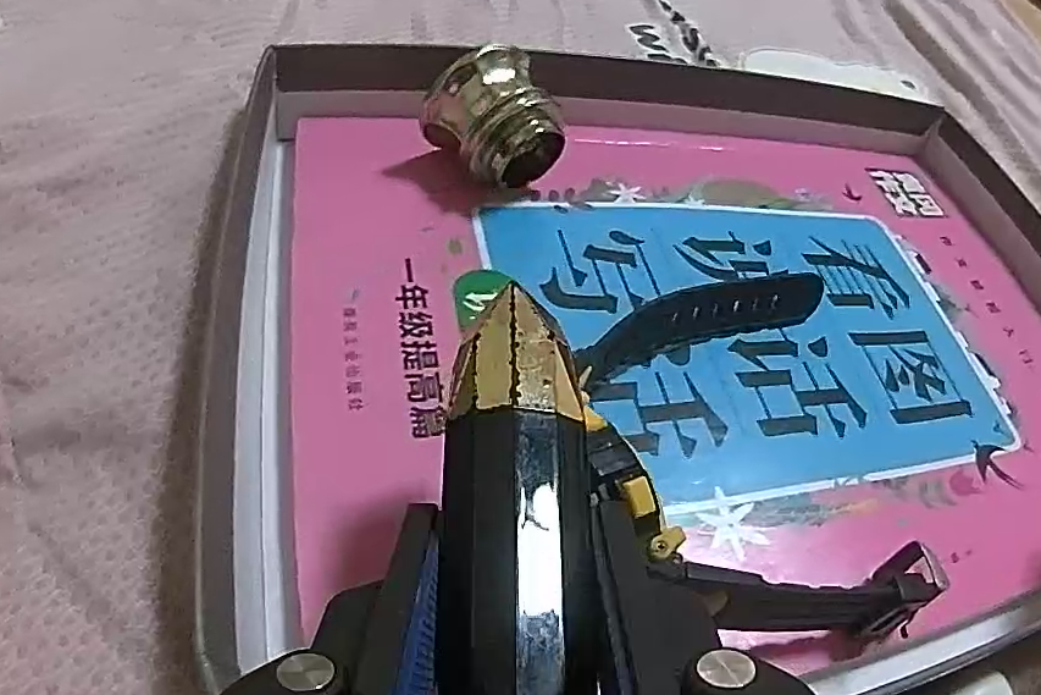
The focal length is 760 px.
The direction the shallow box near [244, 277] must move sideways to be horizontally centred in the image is right.
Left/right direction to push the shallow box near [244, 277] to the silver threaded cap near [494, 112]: right.
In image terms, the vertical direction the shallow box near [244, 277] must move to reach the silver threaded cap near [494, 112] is up.
